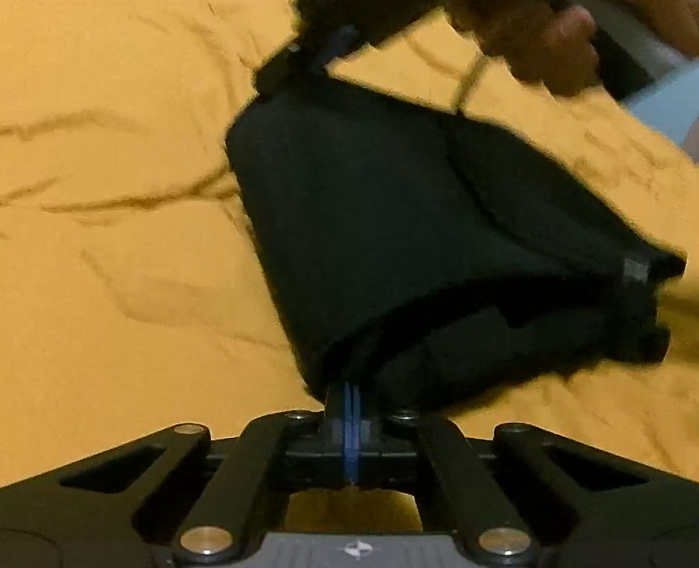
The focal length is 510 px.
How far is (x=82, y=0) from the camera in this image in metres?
0.443

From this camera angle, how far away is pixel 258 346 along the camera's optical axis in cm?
19.7

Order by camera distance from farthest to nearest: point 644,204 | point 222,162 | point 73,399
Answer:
point 644,204, point 222,162, point 73,399

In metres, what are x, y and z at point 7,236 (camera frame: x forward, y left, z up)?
(0.200, 0.160, 0.022)

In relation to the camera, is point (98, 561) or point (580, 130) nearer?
point (98, 561)

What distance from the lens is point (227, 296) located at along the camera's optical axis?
214mm

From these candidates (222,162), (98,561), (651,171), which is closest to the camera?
(98,561)

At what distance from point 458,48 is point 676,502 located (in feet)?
2.150

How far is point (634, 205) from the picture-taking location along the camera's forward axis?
43.0 cm

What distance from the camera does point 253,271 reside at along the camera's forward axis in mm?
231

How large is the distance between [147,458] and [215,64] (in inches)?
14.95

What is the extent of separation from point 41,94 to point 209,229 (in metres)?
0.192

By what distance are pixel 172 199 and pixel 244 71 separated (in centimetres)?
19.5

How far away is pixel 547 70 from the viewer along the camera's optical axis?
0.208 metres

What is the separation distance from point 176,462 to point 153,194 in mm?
199

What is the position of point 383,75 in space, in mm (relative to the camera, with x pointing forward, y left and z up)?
(472, -32, 205)

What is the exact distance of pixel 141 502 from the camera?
2.68 inches

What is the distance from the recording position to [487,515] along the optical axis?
0.216ft

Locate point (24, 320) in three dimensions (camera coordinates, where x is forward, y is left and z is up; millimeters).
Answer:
(170, 127, -14)

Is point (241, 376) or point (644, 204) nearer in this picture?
point (241, 376)

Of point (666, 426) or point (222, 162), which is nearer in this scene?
point (666, 426)

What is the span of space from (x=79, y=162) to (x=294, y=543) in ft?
0.850

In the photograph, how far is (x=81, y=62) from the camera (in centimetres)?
34.4
